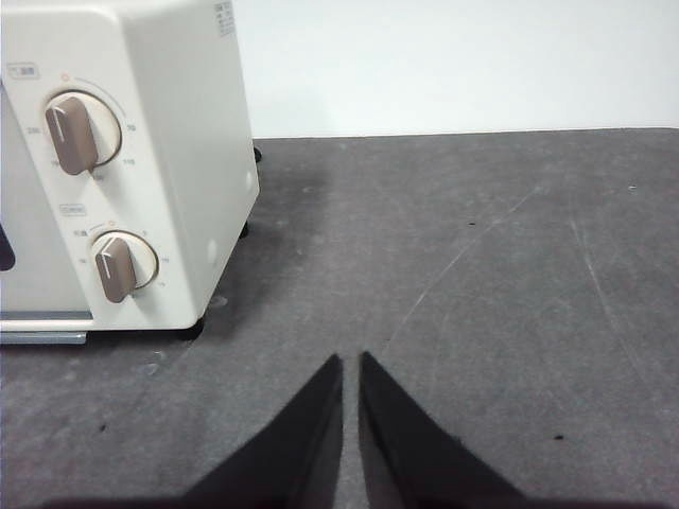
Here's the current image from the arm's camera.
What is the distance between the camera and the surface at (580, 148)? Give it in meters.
0.636 m.
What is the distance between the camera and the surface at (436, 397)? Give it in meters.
0.278 m.
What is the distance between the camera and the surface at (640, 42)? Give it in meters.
0.639 m.
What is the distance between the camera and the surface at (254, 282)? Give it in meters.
0.385 m.
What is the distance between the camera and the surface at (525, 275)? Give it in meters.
0.385 m.
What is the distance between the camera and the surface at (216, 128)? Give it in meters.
0.334 m.
